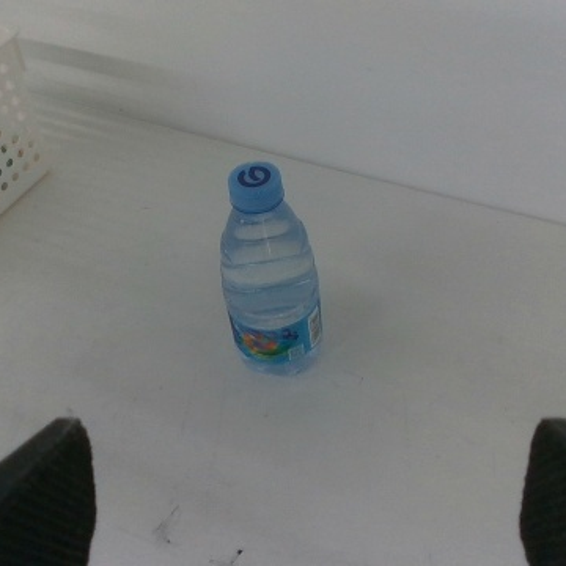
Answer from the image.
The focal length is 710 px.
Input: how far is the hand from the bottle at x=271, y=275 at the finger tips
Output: roughly 32 centimetres
